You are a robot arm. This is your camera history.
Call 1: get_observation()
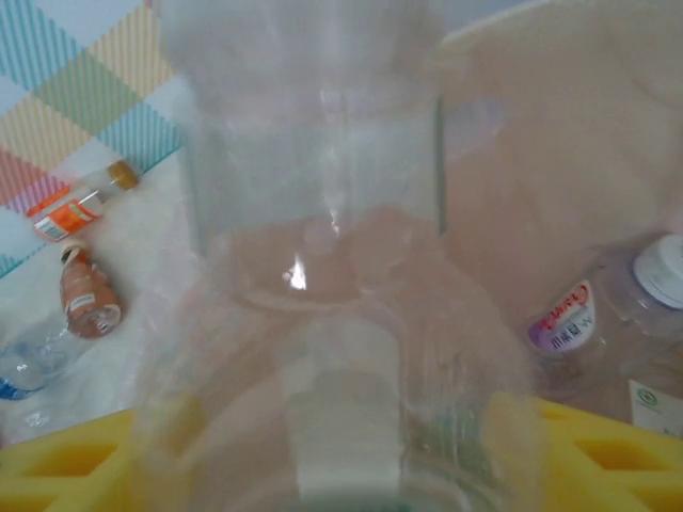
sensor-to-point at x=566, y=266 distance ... 23.4 centimeters
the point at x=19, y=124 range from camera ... 51.4 centimeters
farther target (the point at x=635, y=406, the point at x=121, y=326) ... the point at x=121, y=326
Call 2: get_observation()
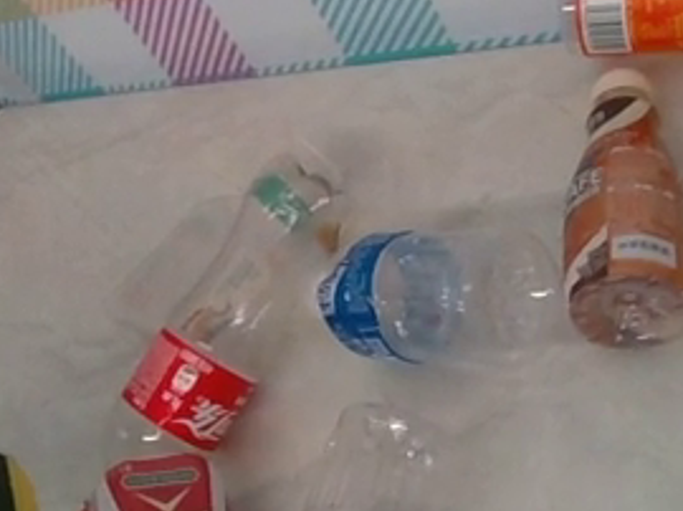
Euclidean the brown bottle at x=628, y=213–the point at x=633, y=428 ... 9.9 centimeters
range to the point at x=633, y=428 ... 46.4 centimeters
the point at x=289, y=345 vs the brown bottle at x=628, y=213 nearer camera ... the brown bottle at x=628, y=213
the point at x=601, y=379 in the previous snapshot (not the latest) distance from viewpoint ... 24.7 centimeters
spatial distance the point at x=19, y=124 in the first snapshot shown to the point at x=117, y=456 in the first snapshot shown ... 60.7 centimeters
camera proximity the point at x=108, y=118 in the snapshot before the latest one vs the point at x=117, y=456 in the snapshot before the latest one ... the point at x=117, y=456 in the snapshot before the latest one
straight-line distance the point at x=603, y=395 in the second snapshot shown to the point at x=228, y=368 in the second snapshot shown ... 19.3 centimeters
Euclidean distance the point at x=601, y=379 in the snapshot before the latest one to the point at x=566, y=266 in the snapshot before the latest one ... 7.4 centimeters
